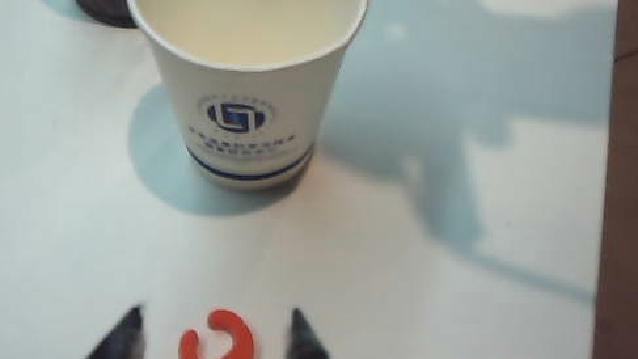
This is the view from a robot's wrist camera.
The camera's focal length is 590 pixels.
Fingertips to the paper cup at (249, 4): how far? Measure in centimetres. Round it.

roughly 15cm

